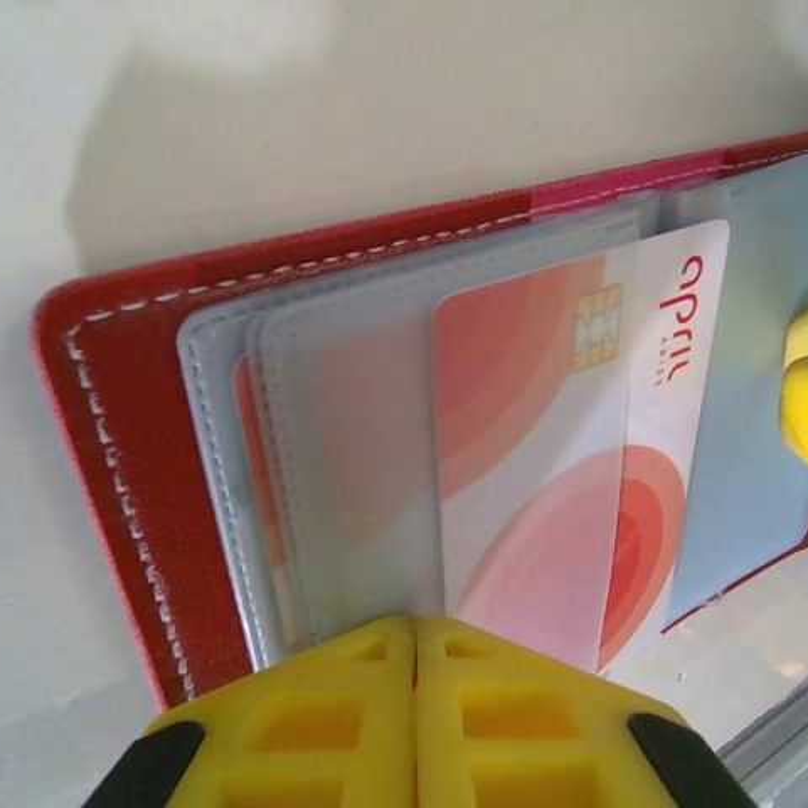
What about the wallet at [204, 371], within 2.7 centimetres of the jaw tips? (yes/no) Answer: no
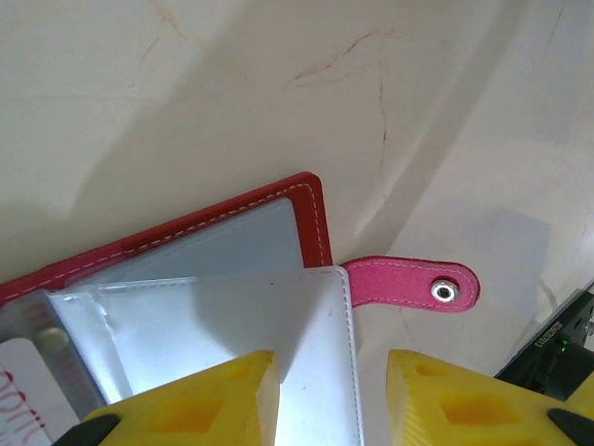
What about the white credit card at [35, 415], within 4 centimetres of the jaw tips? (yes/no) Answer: no
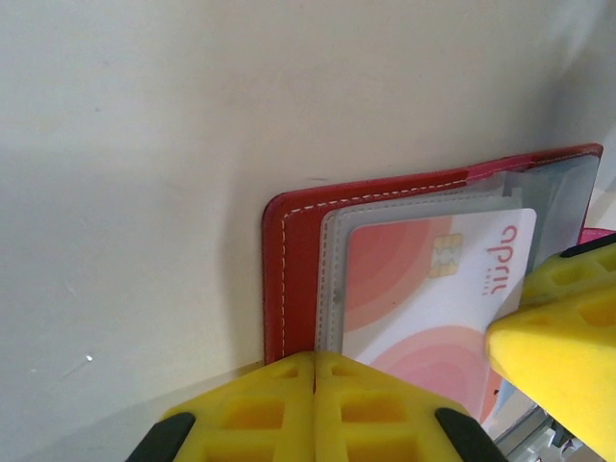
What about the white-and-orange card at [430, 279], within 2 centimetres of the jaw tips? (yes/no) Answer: no
